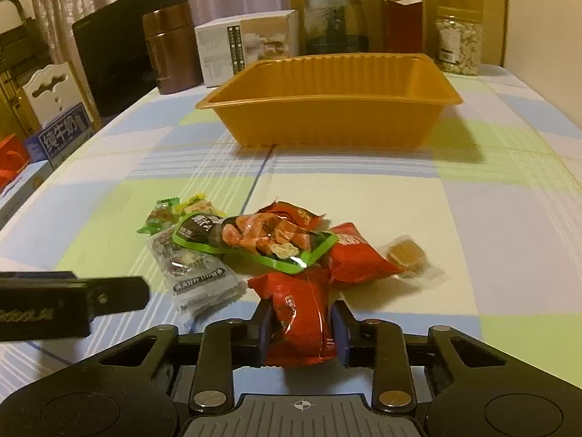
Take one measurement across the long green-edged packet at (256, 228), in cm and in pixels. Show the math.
True size: about 2.7 cm
Endpoints: (249, 257), (261, 213)
Apparent size = sqrt((261 - 249)^2 + (257 - 213)^2) = 46 px
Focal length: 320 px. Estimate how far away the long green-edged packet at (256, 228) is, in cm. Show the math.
Distance = focal length * true size / apparent size = 320 * 2.7 / 46 = 18.8 cm
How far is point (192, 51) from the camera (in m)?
0.565
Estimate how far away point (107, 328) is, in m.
0.186
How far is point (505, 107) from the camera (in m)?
0.393
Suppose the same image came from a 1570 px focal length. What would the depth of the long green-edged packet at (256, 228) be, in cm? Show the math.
Distance = focal length * true size / apparent size = 1570 * 2.7 / 46 = 92.2 cm
